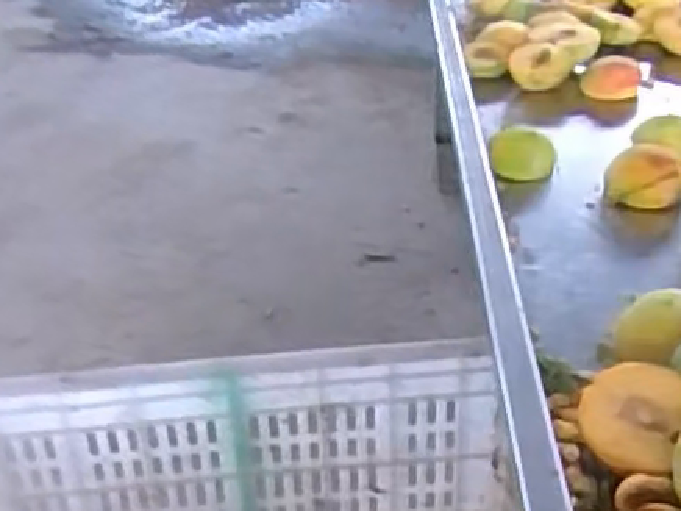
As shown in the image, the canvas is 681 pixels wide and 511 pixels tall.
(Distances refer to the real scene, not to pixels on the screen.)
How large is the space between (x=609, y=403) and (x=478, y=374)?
32.8cm

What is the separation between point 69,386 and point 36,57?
142.2 cm

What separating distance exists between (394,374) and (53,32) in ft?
5.552

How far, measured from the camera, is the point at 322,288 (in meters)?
1.444

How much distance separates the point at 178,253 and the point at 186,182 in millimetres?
215

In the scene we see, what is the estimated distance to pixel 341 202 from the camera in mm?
1627

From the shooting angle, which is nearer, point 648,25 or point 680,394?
point 680,394

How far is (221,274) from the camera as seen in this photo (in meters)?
1.472

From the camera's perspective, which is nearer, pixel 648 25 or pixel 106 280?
pixel 648 25

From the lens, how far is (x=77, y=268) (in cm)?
149.8

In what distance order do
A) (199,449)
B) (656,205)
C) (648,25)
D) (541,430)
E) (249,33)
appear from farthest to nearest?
1. (249,33)
2. (648,25)
3. (199,449)
4. (656,205)
5. (541,430)

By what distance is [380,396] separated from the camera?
87.7 cm

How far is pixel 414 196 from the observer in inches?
63.76

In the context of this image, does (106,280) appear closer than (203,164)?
Yes

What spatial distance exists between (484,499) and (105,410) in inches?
14.26

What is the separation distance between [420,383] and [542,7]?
453mm

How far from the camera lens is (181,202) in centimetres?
163.4

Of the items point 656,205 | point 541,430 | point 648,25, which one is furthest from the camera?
point 648,25

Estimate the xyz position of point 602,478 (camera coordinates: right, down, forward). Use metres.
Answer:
(0.138, 0.119, 0.534)

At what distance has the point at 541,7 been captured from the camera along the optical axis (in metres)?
1.086

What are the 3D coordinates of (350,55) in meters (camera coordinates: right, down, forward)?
(0.021, -0.427, 2.179)

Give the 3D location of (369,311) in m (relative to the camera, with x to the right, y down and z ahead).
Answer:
(0.040, 0.080, 1.431)

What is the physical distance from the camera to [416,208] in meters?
1.599
